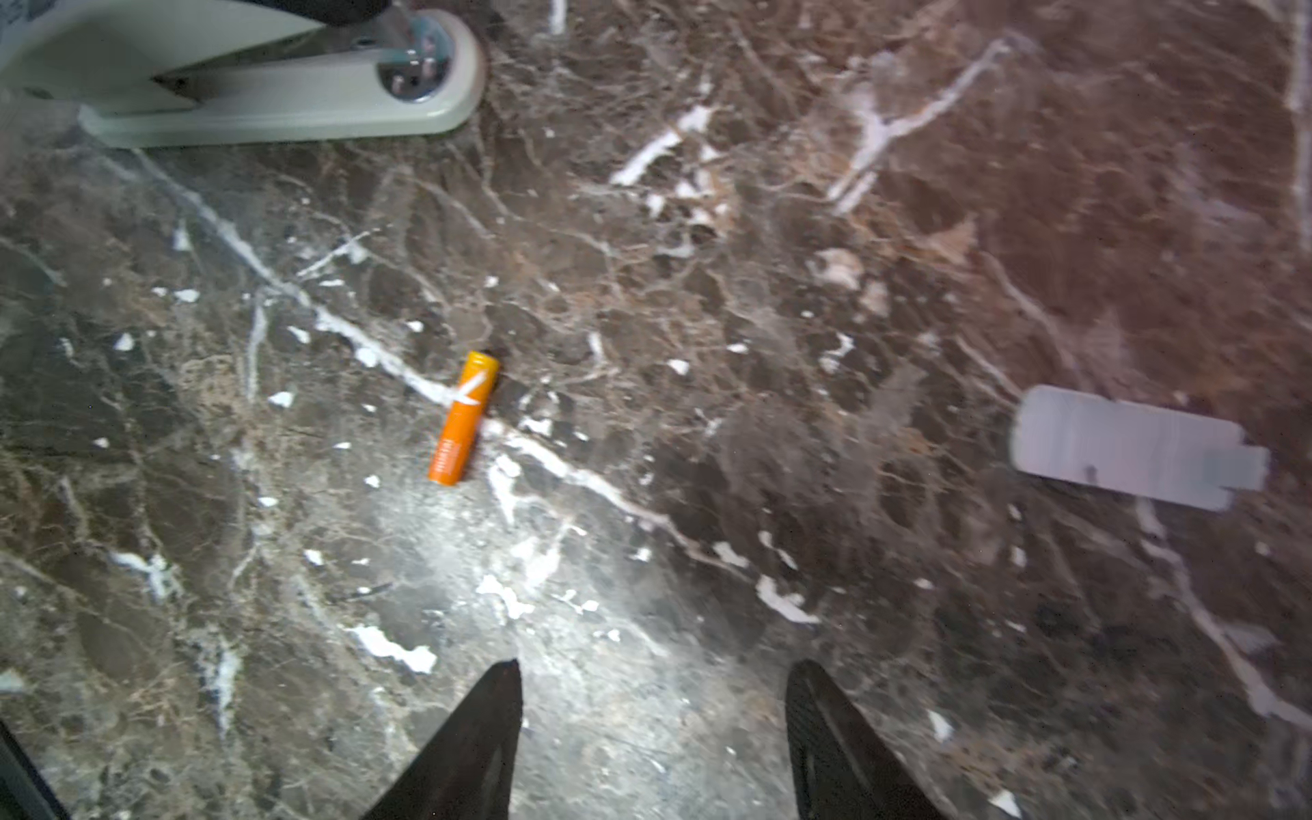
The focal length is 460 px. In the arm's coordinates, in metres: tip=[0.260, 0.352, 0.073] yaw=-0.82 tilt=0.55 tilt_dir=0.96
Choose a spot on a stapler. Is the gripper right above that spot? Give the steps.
Stapler: pixel (284, 93)
Going straight down, the gripper lands at: (668, 602)
Gap right in the image ≈ -0.131 m
Gap up in the image ≈ 0.165 m
Image right, in the arm's axes = (cos(yaw), sin(yaw)) = (cos(-0.82), sin(-0.82)) = (0.682, -0.731)
Image up, in the arm's axes = (-sin(yaw), cos(yaw)) = (0.731, 0.682)
Move = gap right · image right + gap up · image up = -0.131 · (0.682, -0.731) + 0.165 · (0.731, 0.682) = (0.031, 0.208) m
New position = tip + move = (0.260, 0.352) + (0.031, 0.208) = (0.291, 0.560) m
Length of the move = √(0.031² + 0.208²) = 0.210 m
Lined up (within 0.02 m)? 0.210 ≥ 0.02, so no
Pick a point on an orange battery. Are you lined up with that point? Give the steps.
Orange battery: pixel (463, 419)
Going straight down, the gripper lands at: (668, 602)
Gap right in the image ≈ -0.066 m
Gap up in the image ≈ 0.057 m
Image right, in the arm's axes = (cos(yaw), sin(yaw)) = (cos(-0.82), sin(-0.82)) = (0.682, -0.731)
Image up, in the arm's axes = (-sin(yaw), cos(yaw)) = (0.731, 0.682)
Move = gap right · image right + gap up · image up = -0.066 · (0.682, -0.731) + 0.057 · (0.731, 0.682) = (-0.003, 0.087) m
New position = tip + move = (0.260, 0.352) + (-0.003, 0.087) = (0.257, 0.439) m
Length of the move = √((-0.003)² + 0.087²) = 0.087 m
Lined up (within 0.02 m)? 0.087 ≥ 0.02, so no
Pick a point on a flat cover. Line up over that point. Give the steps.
Flat cover: pixel (1128, 448)
Going straight down, the gripper lands at: (668, 602)
Gap right in the image ≈ 0.141 m
Gap up in the image ≈ 0.047 m
Image right, in the arm's axes = (cos(yaw), sin(yaw)) = (cos(-0.82), sin(-0.82)) = (0.682, -0.731)
Image up, in the arm's axes = (-sin(yaw), cos(yaw)) = (0.731, 0.682)
Move = gap right · image right + gap up · image up = 0.141 · (0.682, -0.731) + 0.047 · (0.731, 0.682) = (0.131, -0.071) m
New position = tip + move = (0.260, 0.352) + (0.131, -0.071) = (0.391, 0.281) m
Length of the move = √(0.131² + (-0.071)²) = 0.149 m
Lined up to begin with (within 0.02 m)? 0.149 ≥ 0.02, so no
